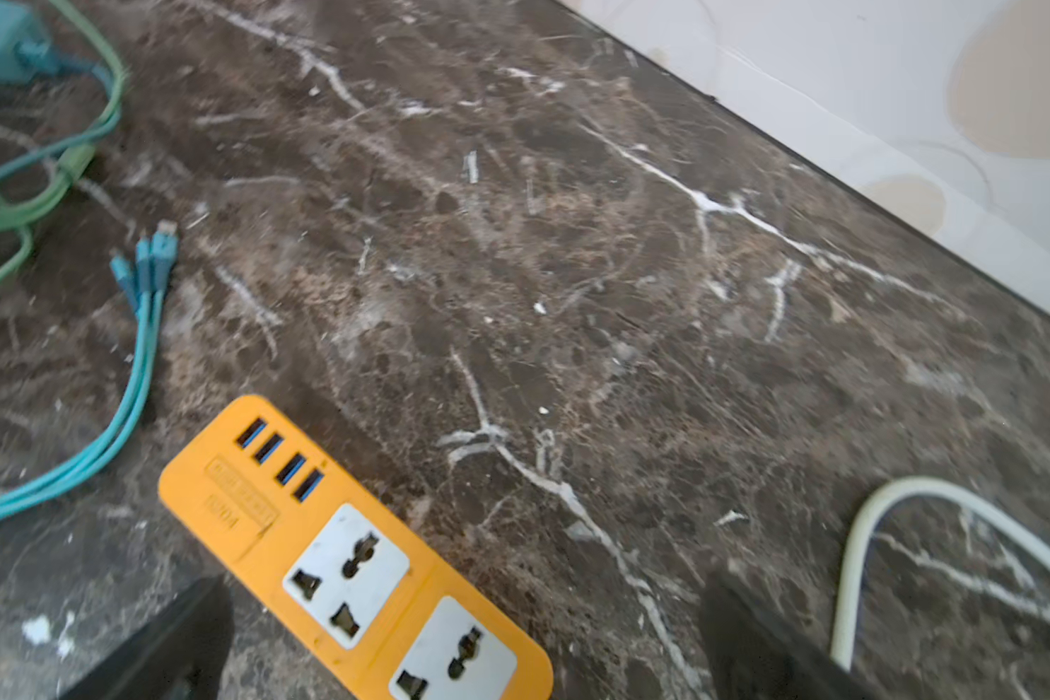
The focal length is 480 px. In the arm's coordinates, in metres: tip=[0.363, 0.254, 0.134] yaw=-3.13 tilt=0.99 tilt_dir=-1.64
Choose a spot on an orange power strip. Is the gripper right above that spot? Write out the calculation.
Orange power strip: at (445, 670)
Going straight down, the gripper lands at: (429, 606)
Offset right in the picture ≈ 0.007 m
Offset up in the picture ≈ -0.019 m
Picture right, in the arm's axes = (cos(yaw), sin(yaw)) = (cos(-3.13), sin(-3.13)) = (-1.000, -0.012)
Picture up, in the arm's axes = (-sin(yaw), cos(yaw)) = (0.012, -1.000)
Move = offset right × picture right + offset up × picture up = 0.007 × (-1.000, -0.012) + (-0.019) × (0.012, -1.000) = (-0.007, 0.019) m
New position = tip + move = (0.363, 0.254) + (-0.007, 0.019) = (0.356, 0.273) m
Length of the move = √((-0.007)² + 0.019²) = 0.02025 m
Lined up (within 0.02 m)? 0.02025 ≥ 0.02, so no
